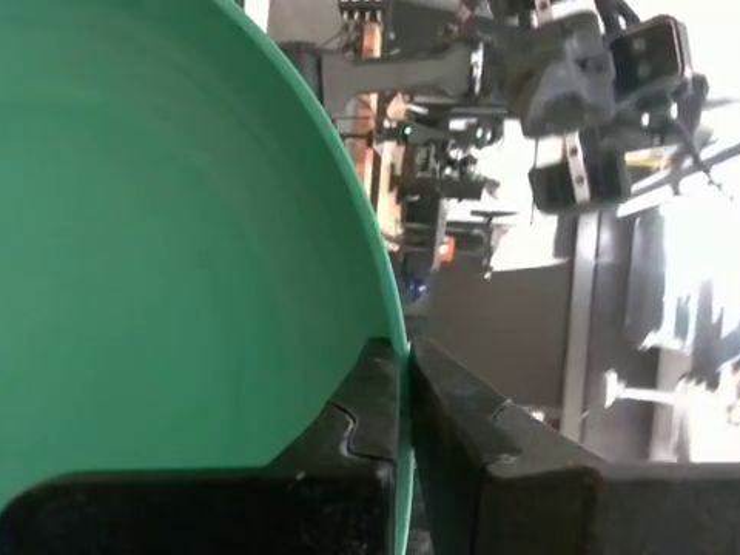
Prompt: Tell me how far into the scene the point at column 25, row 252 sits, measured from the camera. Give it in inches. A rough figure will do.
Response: 6 inches.

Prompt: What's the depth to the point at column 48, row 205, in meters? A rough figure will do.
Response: 0.15 meters.

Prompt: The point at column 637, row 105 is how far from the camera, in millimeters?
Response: 367 millimeters.

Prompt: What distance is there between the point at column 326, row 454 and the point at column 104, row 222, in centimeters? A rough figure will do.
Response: 12 centimeters.

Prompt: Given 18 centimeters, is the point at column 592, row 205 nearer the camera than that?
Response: No.

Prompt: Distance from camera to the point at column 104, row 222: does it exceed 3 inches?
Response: Yes.

